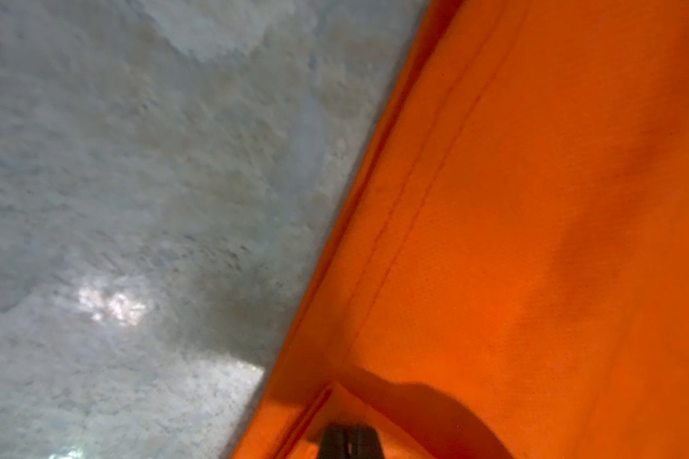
Is the t-shirt near (579, 206) found on the right side of the jaws from the camera's view? yes
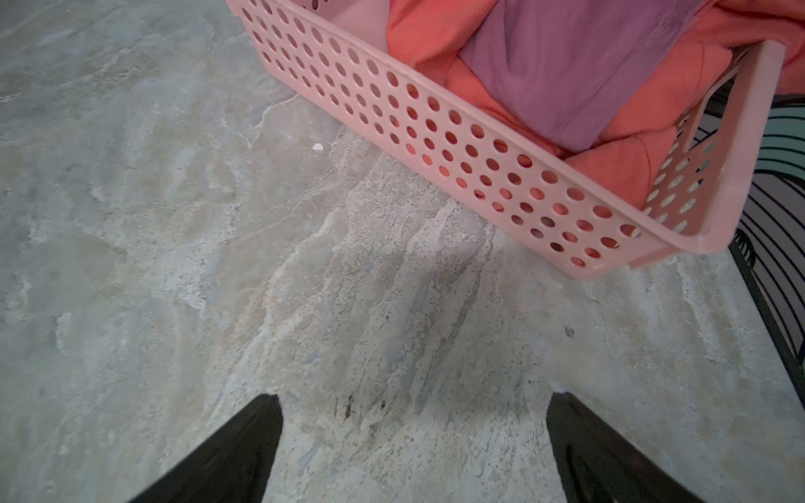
Is the pink basket near (479, 175) found on the right side of the jaws from the camera's view? yes
